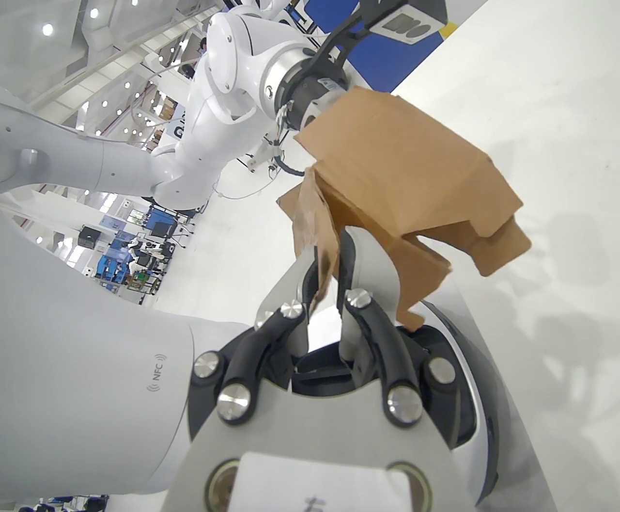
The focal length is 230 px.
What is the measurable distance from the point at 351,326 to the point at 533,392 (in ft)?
0.816

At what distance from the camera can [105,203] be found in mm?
4079

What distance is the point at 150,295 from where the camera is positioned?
396.9 centimetres

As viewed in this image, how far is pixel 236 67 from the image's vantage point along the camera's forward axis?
0.225m

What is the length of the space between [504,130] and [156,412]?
54.9 cm

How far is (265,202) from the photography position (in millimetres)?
2354

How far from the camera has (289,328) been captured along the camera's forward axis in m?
0.079

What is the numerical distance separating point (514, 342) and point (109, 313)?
0.446 meters

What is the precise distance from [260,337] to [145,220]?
4.825 meters

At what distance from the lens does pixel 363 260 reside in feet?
0.301

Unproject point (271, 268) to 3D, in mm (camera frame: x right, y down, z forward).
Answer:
(-332, 195, 1776)

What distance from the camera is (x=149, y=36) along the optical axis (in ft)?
14.433

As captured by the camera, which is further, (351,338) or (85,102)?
(85,102)

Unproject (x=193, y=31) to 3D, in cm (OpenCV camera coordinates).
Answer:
(-269.2, -460.1, 477.1)

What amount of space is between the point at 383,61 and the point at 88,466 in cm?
153.9

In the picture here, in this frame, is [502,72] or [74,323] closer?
[74,323]

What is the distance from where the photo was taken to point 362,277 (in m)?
0.092

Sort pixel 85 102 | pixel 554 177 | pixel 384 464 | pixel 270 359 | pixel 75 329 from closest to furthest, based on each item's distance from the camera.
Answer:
1. pixel 384 464
2. pixel 270 359
3. pixel 75 329
4. pixel 554 177
5. pixel 85 102

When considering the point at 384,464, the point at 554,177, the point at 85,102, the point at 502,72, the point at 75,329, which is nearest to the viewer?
the point at 384,464

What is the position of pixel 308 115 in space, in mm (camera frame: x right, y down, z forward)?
(-5, -106, 193)

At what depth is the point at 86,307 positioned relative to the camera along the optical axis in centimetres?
24.4

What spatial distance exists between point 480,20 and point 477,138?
30.1 cm

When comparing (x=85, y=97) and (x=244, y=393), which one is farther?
(x=85, y=97)
